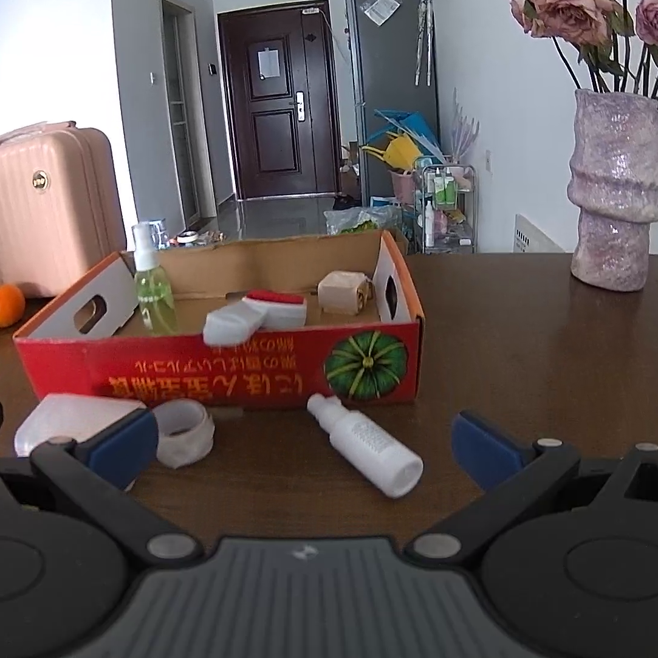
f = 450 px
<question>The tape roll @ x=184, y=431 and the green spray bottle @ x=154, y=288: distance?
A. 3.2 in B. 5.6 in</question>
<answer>B</answer>
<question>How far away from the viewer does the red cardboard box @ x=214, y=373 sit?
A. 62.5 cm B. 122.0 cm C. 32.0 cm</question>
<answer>C</answer>
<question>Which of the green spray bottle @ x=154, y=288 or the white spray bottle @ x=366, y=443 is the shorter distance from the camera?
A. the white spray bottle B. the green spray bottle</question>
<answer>A</answer>
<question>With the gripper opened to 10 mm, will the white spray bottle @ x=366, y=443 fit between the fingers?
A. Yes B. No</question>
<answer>B</answer>
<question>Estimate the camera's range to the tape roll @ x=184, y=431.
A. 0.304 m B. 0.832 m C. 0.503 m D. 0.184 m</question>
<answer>A</answer>
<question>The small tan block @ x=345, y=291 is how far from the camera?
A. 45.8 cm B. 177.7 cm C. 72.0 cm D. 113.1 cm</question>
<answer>A</answer>
